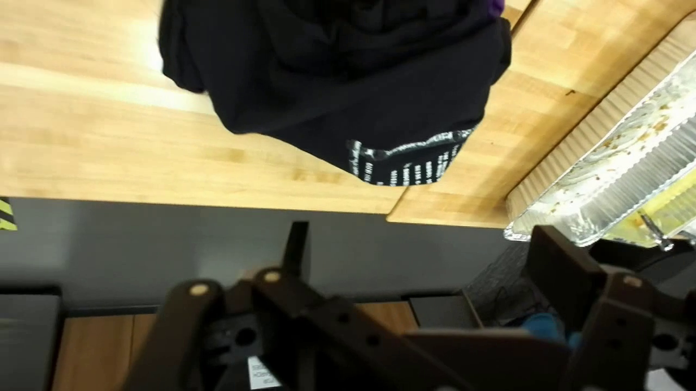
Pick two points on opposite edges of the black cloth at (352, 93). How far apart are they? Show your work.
Real size ≈ 34.0 cm
Edge pixels: (196, 93), (489, 93)
Size in pixels = 489 - 196 = 293 px
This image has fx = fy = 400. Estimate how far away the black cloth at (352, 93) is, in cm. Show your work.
Distance from the camera = focal length × real size / size in pixels = 400 × 34.0 / 293 = 46.4 cm
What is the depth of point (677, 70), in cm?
65.2
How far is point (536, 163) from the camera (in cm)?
81.6
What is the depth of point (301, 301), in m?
0.100
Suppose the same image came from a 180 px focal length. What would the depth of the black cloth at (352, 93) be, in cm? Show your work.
Distance from the camera = focal length × real size / size in pixels = 180 × 34.0 / 293 = 20.9 cm
